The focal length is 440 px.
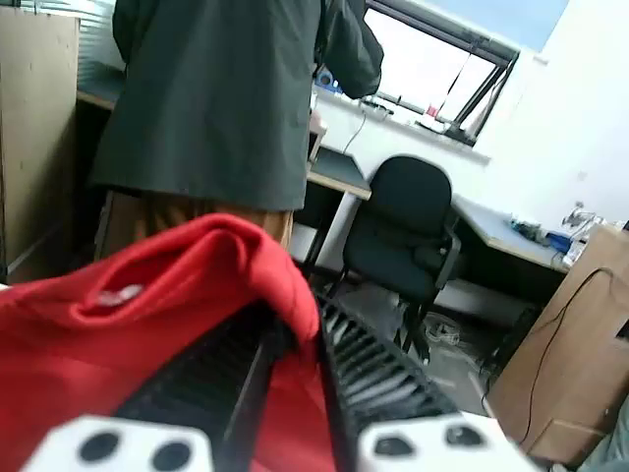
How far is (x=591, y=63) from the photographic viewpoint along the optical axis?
2132 mm

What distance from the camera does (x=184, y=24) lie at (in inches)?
34.19

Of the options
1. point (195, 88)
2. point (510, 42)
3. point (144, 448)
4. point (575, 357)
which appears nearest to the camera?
point (144, 448)

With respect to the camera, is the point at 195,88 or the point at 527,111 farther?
the point at 527,111

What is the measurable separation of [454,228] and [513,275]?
1.450ft

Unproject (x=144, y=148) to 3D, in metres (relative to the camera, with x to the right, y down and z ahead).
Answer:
(-0.372, -0.181, 0.922)

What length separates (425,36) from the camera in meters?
2.194

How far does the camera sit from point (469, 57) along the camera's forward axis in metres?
2.218

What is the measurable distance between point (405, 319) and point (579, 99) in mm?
1386

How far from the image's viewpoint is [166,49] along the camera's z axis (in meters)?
0.886

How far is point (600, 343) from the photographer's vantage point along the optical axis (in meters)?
1.692

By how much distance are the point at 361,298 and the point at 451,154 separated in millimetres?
888

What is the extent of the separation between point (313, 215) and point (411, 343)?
0.769m

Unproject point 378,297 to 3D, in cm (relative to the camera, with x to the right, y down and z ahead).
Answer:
(29.2, 32.7, 237.2)

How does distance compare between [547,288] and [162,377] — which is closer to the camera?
[162,377]

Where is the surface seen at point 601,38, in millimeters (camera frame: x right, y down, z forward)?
(1309, -931, 2086)

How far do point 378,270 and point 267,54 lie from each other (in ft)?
4.226

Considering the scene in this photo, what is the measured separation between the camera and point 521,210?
7.927 ft

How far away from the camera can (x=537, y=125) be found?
225.4 cm

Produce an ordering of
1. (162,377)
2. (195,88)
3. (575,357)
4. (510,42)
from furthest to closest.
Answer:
(510,42)
(575,357)
(195,88)
(162,377)

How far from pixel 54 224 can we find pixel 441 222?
1.689 m

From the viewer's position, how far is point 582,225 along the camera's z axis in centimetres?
223.6

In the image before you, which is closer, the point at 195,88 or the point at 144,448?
the point at 144,448
